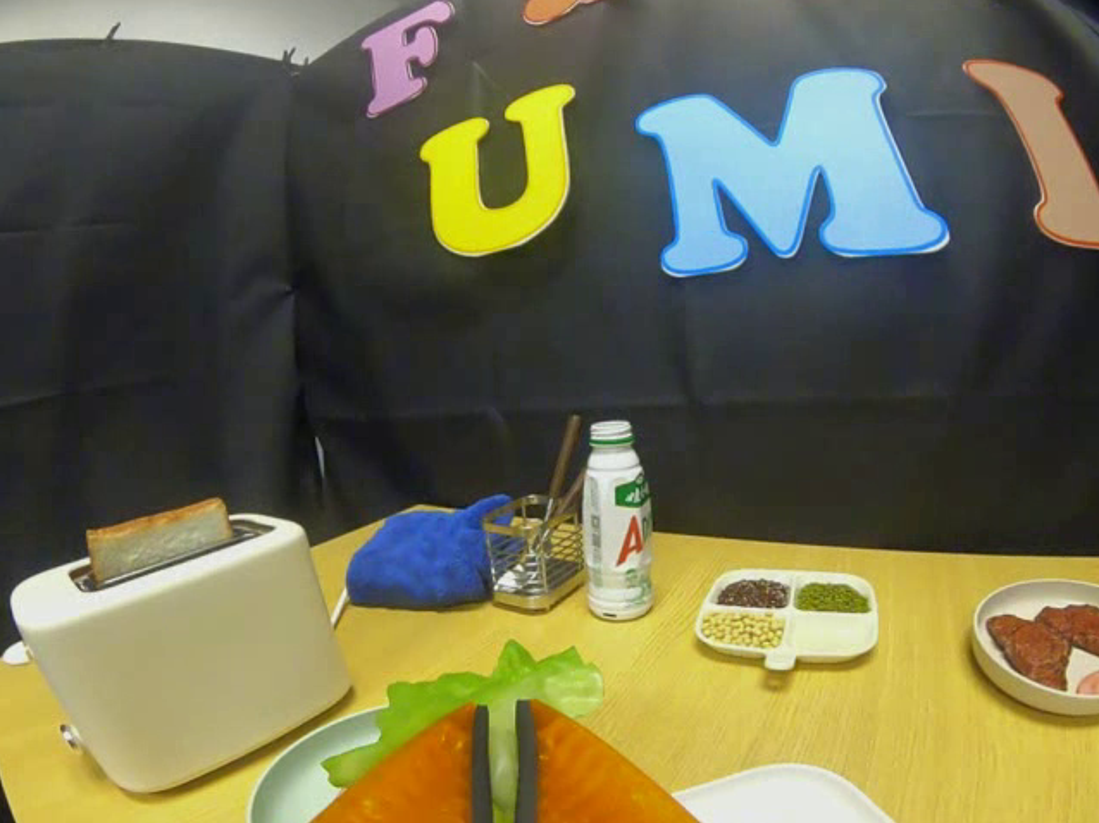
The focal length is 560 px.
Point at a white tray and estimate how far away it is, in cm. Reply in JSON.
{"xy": [825, 634], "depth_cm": 39.1}
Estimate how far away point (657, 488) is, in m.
0.731
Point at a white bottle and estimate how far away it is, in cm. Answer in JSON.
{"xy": [619, 501], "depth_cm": 48.2}
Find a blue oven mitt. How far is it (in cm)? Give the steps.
Position in the image: (419, 570)
Endpoints: (347, 574), (484, 548)
Size in pixels = sqrt((484 - 347)^2 + (574 - 548)^2) = 139 px
Actual size ≈ 15.1 cm
Distance = focal length * actual size / size in pixels = 560 * 15.1 / 139 = 60.8 cm
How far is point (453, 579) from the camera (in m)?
0.560
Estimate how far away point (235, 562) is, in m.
0.324
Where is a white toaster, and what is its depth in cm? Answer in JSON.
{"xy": [183, 651], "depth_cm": 28.8}
